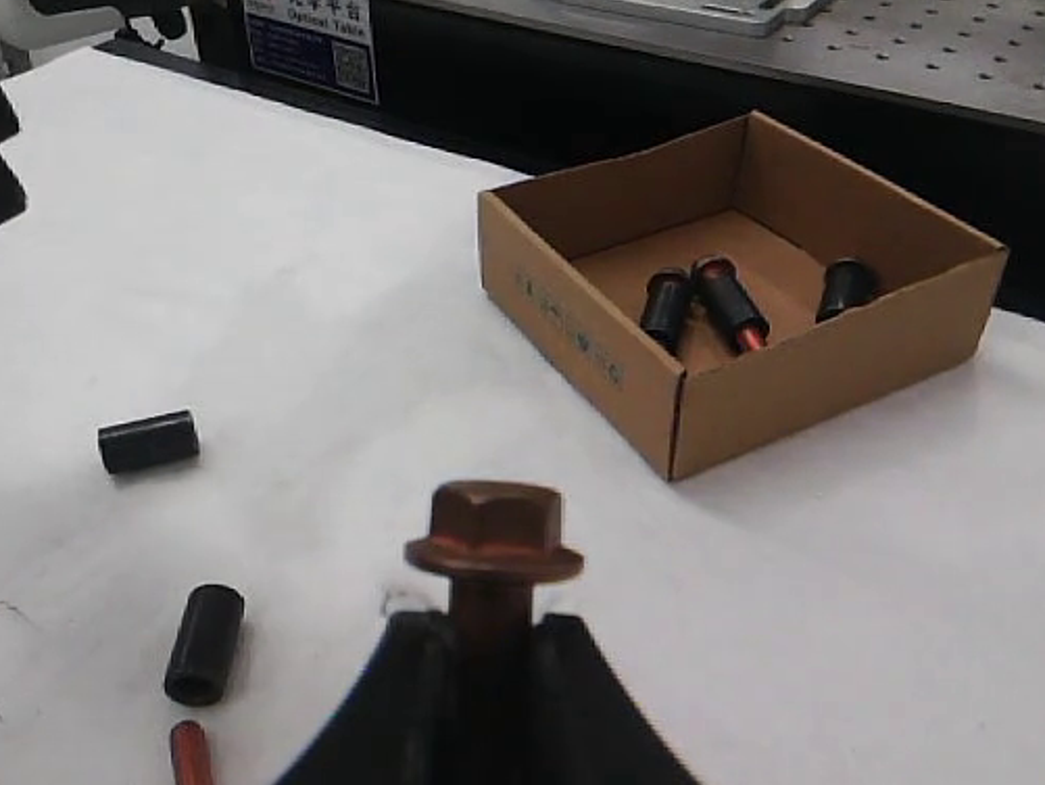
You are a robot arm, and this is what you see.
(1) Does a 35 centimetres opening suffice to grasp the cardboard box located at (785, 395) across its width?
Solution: yes
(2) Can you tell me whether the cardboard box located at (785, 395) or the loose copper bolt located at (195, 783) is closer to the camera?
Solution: the loose copper bolt
